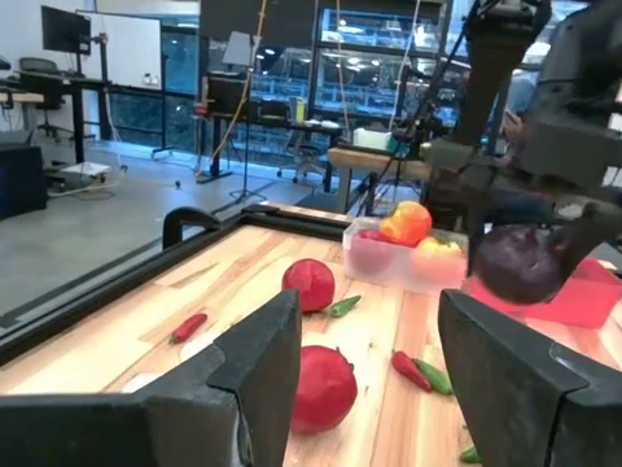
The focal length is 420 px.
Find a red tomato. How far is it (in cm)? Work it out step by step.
Position in the image: (325, 388)
Endpoints: (321, 430), (332, 349)
Apparent span = sqrt((332 - 321)^2 + (430 - 349)^2) = 82 px
Physical span ≈ 5.9 cm
Depth = focal length * physical span / apparent span = 420 * 5.9 / 82 = 30.2 cm
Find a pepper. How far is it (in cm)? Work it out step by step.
Position in the image: (403, 365)
Endpoints: (393, 354), (430, 391)
Apparent span = sqrt((430 - 393)^2 + (391 - 354)^2) = 52 px
Physical span ≈ 5.1 cm
Depth = focal length * physical span / apparent span = 420 * 5.1 / 52 = 41.2 cm
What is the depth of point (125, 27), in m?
3.960
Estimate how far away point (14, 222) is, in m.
2.981
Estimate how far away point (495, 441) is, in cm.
7.8
